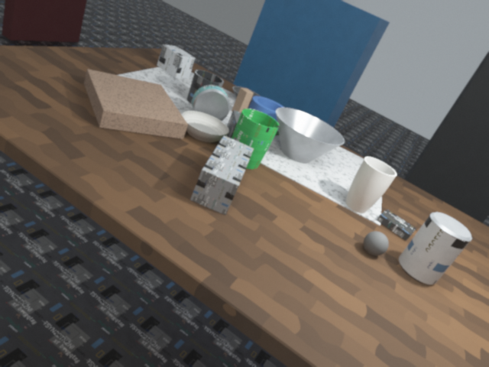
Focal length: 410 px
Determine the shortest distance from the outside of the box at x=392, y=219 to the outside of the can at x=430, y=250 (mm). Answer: about 58 mm
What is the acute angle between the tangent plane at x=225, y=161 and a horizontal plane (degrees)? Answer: about 0°
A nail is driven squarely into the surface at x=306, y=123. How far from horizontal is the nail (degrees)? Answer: about 32°
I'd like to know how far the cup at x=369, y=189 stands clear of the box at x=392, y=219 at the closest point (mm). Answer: about 22 mm
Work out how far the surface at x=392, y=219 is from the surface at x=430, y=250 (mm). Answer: about 168 mm
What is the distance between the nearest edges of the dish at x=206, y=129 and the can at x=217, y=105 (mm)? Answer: about 11 mm
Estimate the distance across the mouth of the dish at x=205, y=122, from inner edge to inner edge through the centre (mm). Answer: about 102 mm
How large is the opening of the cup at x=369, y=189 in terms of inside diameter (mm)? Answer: about 66 mm
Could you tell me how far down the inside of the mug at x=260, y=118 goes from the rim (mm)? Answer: about 90 mm
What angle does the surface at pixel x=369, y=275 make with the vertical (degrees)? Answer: about 90°
